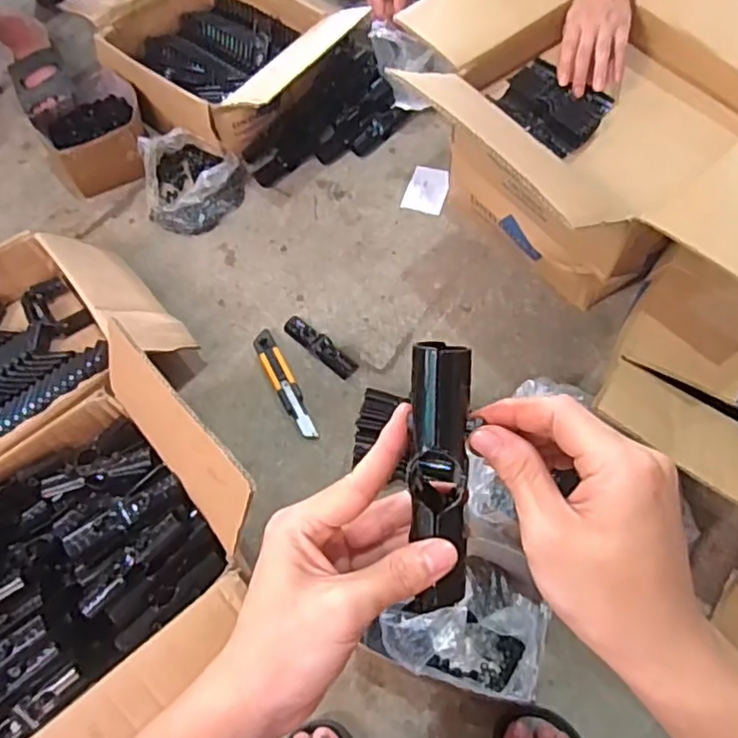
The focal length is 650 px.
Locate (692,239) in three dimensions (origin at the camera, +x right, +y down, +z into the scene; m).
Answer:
(0.352, -0.141, 0.707)

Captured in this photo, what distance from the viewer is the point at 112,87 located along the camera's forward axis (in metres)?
1.171

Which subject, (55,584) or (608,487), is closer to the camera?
(608,487)

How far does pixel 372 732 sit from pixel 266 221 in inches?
30.04

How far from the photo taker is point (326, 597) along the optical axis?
11.87 inches

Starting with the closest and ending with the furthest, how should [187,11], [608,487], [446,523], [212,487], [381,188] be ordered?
[608,487], [446,523], [212,487], [381,188], [187,11]

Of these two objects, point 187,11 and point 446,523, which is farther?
point 187,11

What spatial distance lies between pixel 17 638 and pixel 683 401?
29.08 inches

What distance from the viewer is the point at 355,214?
1.080 m

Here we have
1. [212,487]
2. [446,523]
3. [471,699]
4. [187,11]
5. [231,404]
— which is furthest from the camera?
[187,11]

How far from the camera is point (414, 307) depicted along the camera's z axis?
989mm

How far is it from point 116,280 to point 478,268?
541mm

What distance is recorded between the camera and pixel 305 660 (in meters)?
0.294

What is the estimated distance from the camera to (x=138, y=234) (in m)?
1.085

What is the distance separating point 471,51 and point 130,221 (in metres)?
0.616

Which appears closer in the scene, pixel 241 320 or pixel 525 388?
pixel 525 388

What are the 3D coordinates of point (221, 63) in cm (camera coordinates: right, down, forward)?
(-26.9, -55.8, 118.7)

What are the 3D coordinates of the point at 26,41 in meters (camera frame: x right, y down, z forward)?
(-0.647, -0.618, 1.227)

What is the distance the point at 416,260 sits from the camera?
40.39 inches

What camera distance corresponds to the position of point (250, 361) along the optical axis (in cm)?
96.5

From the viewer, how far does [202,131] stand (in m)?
1.130

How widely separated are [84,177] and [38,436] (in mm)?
506

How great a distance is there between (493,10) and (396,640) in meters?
0.804
